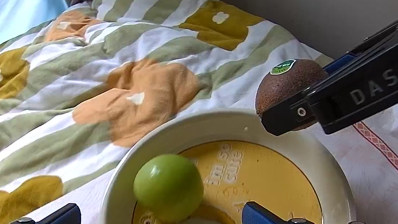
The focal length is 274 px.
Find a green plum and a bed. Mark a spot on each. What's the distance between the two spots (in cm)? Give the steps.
Green plum: at (168, 187), depth ≈ 19.7 cm
Bed: at (55, 95), depth ≈ 64.2 cm
Offset across the image ≈ 30.9 cm
Depth offset = 64.2 − 19.7 = 44.5 cm
Straight-line distance = √(offset across the image² + depth offset²) = √(30.9² + 44.5²) = 54.2 cm
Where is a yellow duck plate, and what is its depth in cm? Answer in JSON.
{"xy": [345, 183], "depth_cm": 18.3}
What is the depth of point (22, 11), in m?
1.087
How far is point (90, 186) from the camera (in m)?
0.291
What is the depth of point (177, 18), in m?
0.817
